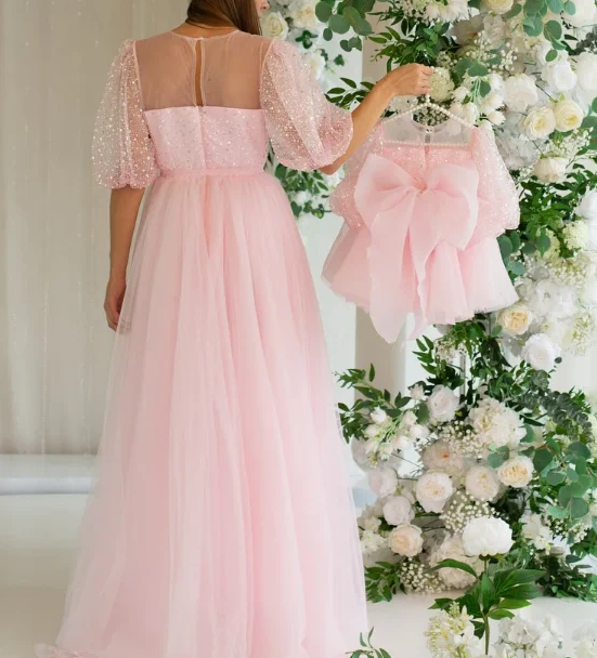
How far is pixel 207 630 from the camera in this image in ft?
8.92

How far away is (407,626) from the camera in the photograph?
310 cm

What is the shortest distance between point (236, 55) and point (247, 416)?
0.86 metres

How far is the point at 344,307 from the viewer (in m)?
4.85

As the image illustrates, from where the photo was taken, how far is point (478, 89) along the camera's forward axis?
3009 millimetres

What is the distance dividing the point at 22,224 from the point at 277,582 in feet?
8.92

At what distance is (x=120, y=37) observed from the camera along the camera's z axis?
16.2ft

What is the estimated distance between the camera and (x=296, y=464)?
9.24 ft

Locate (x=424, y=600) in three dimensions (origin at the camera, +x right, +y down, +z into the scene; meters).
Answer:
(0.36, 0.77, 3.34)

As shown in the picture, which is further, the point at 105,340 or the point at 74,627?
the point at 105,340

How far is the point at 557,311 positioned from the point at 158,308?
1.11 metres

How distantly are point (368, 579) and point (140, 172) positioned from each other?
1.36 meters

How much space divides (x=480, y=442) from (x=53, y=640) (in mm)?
1251

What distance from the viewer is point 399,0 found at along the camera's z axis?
307 cm

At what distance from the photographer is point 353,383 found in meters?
3.51

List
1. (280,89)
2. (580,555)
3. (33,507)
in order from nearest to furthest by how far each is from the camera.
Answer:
(280,89) → (580,555) → (33,507)

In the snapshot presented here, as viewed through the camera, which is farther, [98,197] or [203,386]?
[98,197]

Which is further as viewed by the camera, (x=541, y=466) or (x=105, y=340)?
(x=105, y=340)

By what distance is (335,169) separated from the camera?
2.97m

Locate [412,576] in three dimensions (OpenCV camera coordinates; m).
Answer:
(0.33, 0.71, 3.39)

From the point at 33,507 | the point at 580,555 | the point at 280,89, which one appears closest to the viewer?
the point at 280,89

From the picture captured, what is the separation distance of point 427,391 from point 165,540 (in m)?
1.00

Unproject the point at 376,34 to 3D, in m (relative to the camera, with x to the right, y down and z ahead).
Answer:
(0.29, -1.09, 4.24)
